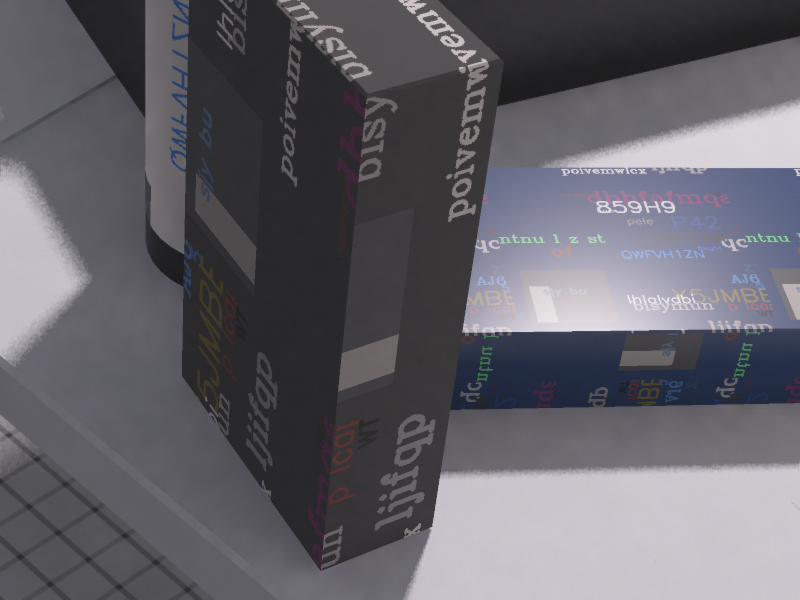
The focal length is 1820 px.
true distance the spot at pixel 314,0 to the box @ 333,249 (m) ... 0.06
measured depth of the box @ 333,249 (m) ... 0.47
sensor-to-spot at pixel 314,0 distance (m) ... 0.46
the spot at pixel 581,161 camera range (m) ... 0.71
